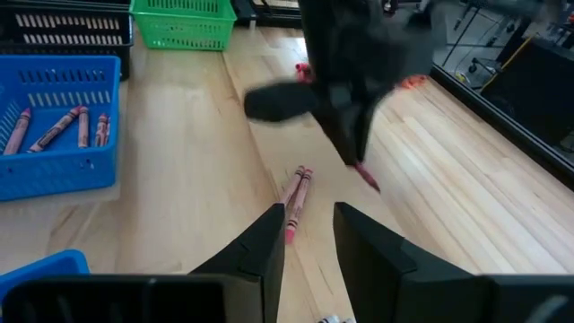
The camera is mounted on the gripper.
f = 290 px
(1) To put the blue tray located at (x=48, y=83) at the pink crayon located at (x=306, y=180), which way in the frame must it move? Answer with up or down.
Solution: Down
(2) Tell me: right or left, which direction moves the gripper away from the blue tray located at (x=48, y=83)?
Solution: Right
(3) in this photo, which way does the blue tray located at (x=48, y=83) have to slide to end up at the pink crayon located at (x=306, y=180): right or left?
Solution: Right
